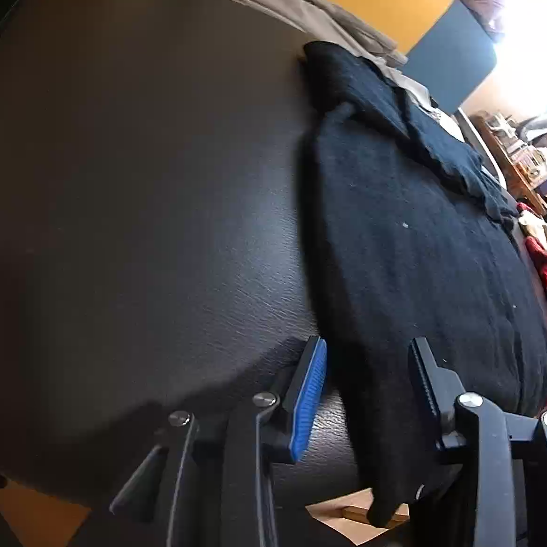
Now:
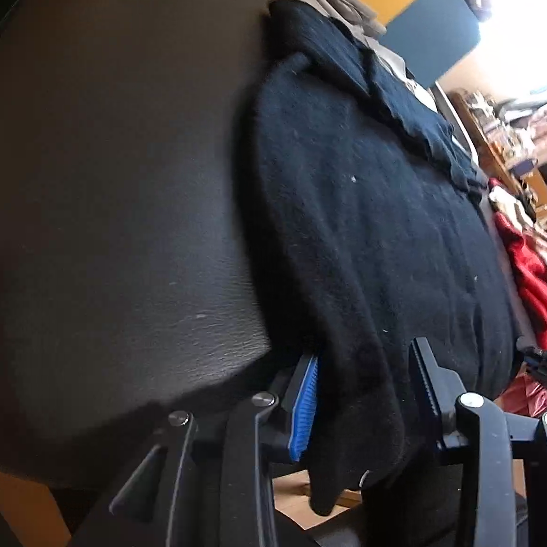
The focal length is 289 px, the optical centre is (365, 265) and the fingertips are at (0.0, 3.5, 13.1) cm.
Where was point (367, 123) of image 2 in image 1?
[408, 165]
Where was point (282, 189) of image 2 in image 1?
[345, 240]
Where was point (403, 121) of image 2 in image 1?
[441, 160]
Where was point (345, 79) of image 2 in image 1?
[387, 124]
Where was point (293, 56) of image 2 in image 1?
[340, 106]
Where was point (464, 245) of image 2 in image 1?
[503, 276]
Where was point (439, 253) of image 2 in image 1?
[482, 286]
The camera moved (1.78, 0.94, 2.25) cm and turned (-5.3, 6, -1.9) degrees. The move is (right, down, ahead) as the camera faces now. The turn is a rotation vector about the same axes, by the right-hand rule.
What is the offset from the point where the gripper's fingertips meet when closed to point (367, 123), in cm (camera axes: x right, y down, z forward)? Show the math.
Match in image 1: (408, 165)
Lens distortion: too large to triangulate
Depth by eye: about 25.8 cm
Right of the camera: about 0.1 cm
Down from the camera: about -13.9 cm
Offset = (right, down, depth) - fingertips = (0.1, -13.9, 25.8) - (0.0, 3.5, 13.1) = (0.1, -17.4, 12.7) cm
If I closed now, would that point be between the fingertips? no
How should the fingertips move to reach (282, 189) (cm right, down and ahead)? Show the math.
Match in image 1: (345, 240)
Lens distortion: too large to triangulate
Depth by eye: about 14.5 cm
Right of the camera: about -4.4 cm
Down from the camera: about -4.1 cm
Offset = (right, down, depth) - fingertips = (-4.4, -4.1, 14.5) - (0.0, 3.5, 13.1) = (-4.4, -7.6, 1.4) cm
If I closed now, would that point be between the fingertips? no
